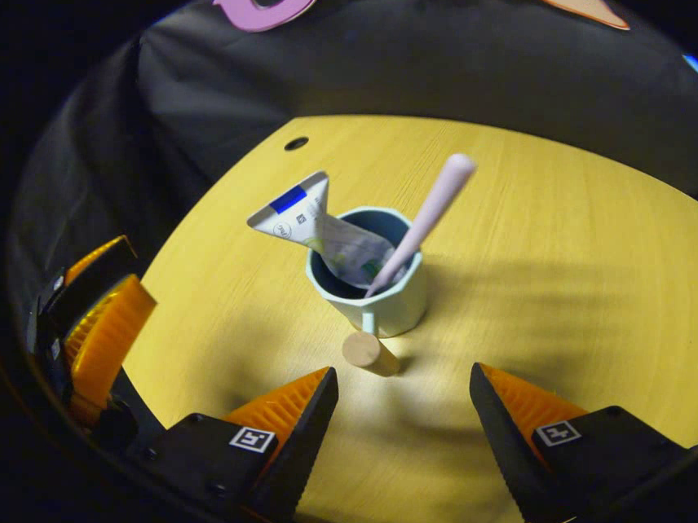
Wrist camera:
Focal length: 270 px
Length of the straight line joining the spot at [466, 153] and the spot at [407, 383]? Report lengths in cm. Roughly is fine.
Approx. 37 cm
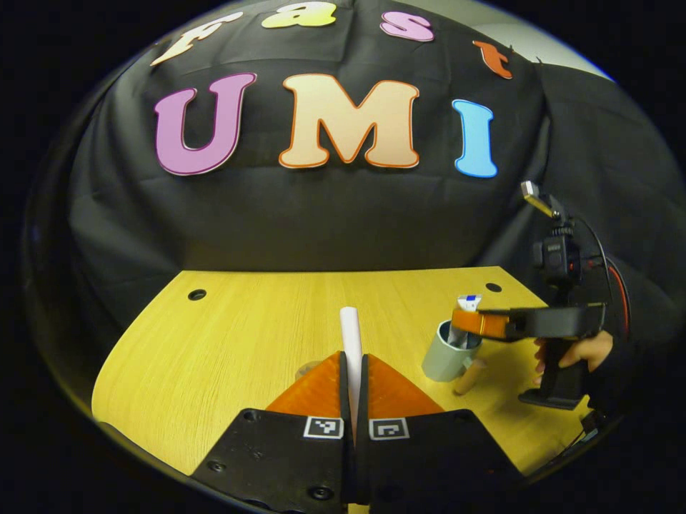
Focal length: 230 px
Length of the straight line joining the spot at [211, 348] and the spot at [310, 201]? Report lengths in cm. Roughly is fine.
Approx. 44 cm
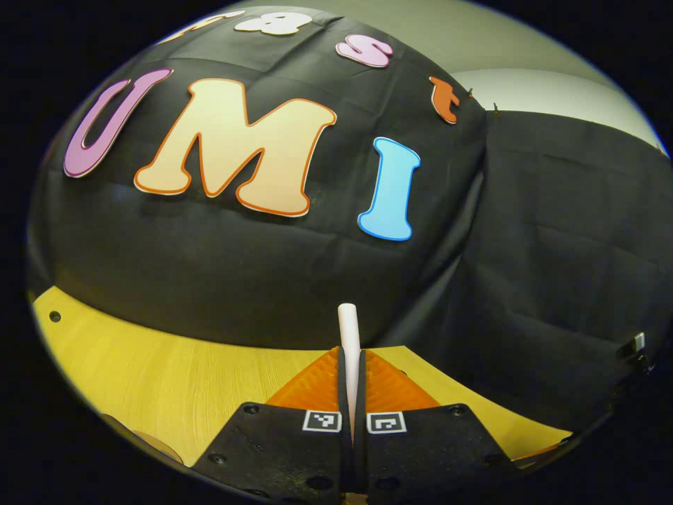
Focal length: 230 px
Length of the straight line joining the spot at [405, 186] and the spot at [322, 202]? Report lengths in cm. Roughly is fine.
Approx. 23 cm
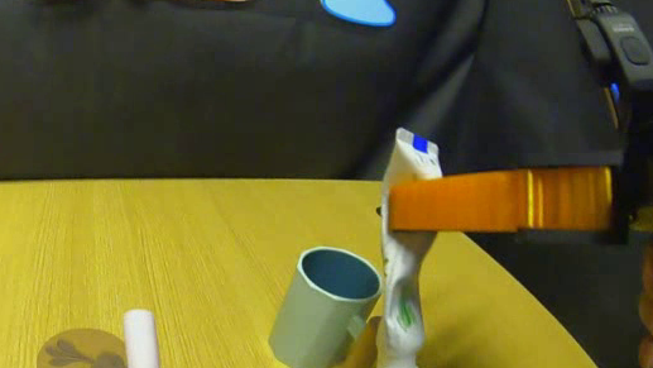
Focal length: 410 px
Length of the straight line joining the spot at [134, 141] and the spot at [66, 319]? Report lengths in cm. Roughly is fine.
Approx. 39 cm
